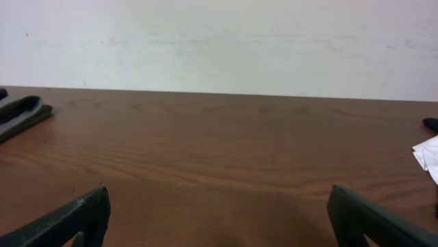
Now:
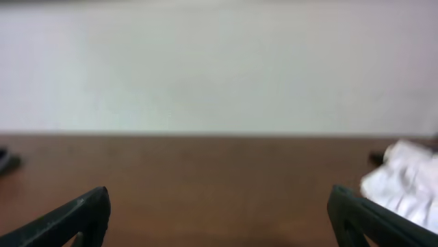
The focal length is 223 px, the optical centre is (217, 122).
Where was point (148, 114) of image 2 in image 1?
[173, 71]
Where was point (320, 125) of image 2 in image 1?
[364, 89]
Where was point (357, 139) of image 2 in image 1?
[407, 108]
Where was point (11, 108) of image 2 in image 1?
[43, 63]
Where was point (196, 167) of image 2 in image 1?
[222, 126]
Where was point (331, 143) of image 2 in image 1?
[375, 111]
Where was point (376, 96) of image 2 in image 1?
out of view
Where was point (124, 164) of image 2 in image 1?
[148, 120]
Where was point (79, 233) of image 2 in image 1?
on the gripper
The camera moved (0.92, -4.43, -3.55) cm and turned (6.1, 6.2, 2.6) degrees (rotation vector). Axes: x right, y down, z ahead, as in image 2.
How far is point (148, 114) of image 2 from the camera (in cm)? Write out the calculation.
Match in image 1: (173, 71)
Lens distortion: small
Without the rotation = (173, 71) rotated by (-6.1, -6.2, -2.6) degrees = (147, 97)
Parallax in y = 97 − 114 = -17 px
Pixels from centre = 97 − 122 = -25 px
Depth = (focal length × move down − pixels from centre × move ahead) ÷ parallax = (223 × (-4.43) − (-25) × (-3.55)) ÷ (-17) = (-987.89 − 88.75) ÷ (-17) = -1076.64 ÷ (-17) = 63.3 cm
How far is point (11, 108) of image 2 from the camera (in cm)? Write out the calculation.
Match in image 1: (43, 63)
Lens distortion: small
Without the rotation = (43, 63) rotated by (-6.1, -6.2, -2.6) degrees = (3, 92)
Parallax in y = 92 − 108 = -16 px
Pixels from centre = 92 − 122 = -30 px
Depth = (focal length × move down − pixels from centre × move ahead) ÷ parallax = (223 × (-4.43) − (-30) × (-3.55)) ÷ (-16) = (-987.89 − 106.5) ÷ (-16) = -1094.39 ÷ (-16) = 68.4 cm
